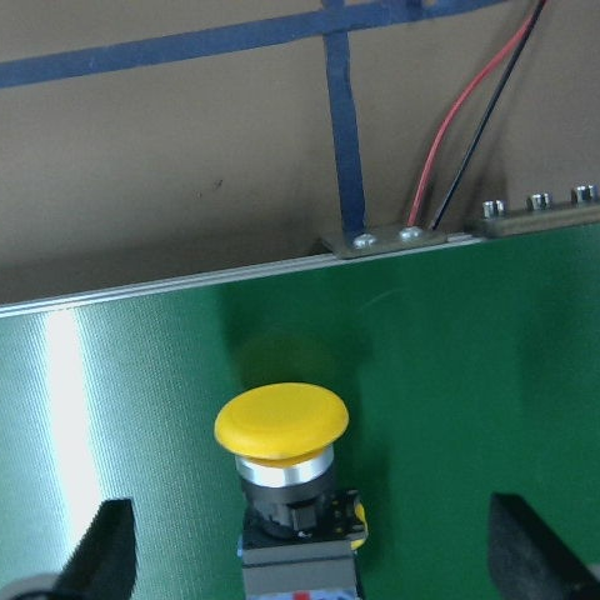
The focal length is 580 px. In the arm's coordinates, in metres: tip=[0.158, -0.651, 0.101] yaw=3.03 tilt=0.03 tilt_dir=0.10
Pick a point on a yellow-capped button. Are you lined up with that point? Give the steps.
Yellow-capped button: pixel (280, 421)
Where the gripper would land: (306, 497)
Error right in the image: about -0.007 m
Error up in the image: about 0.021 m
Image right, in the arm's axes = (cos(yaw), sin(yaw)) = (cos(3.03), sin(3.03)) = (-0.994, 0.111)
Image up, in the arm's axes = (-sin(yaw), cos(yaw)) = (-0.111, -0.994)
Move = error right * image right + error up * image up = -0.007 * (-0.994, 0.111) + 0.021 * (-0.111, -0.994) = (0.005, -0.022) m
Goal = tip + move = (0.158, -0.651) + (0.005, -0.022) = (0.163, -0.673) m
Distance to move = sqrt(0.005^2 + (-0.022)^2) = 0.023 m
Lined up (within 0.02 m)? 0.023 >= 0.02, so no
